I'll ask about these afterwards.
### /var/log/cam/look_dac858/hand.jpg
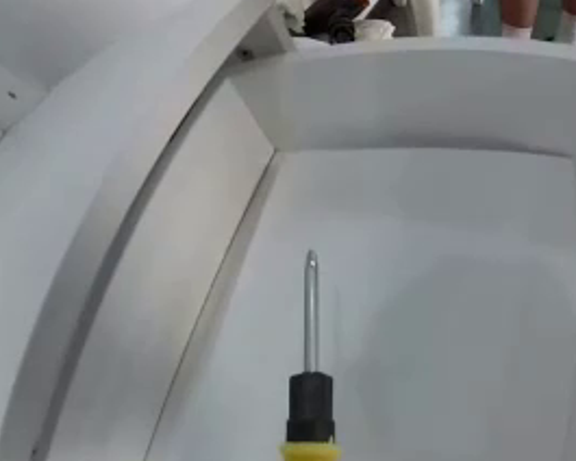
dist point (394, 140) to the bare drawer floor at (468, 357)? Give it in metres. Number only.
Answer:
0.152
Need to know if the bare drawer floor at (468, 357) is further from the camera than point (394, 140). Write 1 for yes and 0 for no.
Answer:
0
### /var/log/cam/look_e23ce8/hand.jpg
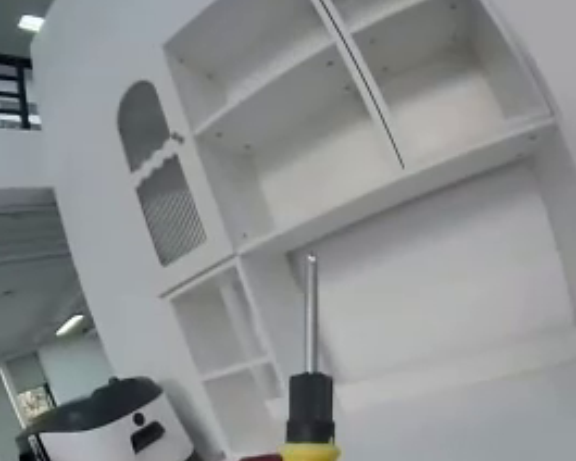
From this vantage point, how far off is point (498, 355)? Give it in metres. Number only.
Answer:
0.686
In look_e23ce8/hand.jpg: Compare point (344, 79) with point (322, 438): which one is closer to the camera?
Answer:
point (322, 438)
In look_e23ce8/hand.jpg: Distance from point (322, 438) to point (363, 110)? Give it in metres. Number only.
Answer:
0.924
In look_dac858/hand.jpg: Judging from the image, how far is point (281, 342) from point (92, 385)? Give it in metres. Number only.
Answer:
0.121
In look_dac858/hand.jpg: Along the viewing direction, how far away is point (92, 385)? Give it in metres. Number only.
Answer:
0.167
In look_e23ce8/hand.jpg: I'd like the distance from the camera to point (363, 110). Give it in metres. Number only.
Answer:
0.902
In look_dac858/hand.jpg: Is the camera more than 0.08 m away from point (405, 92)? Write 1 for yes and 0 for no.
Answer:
1
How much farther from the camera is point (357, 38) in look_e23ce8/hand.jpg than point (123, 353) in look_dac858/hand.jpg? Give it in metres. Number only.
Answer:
0.494
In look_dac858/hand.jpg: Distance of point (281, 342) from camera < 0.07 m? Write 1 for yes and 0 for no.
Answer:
0
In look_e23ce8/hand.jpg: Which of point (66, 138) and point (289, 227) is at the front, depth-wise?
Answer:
point (289, 227)
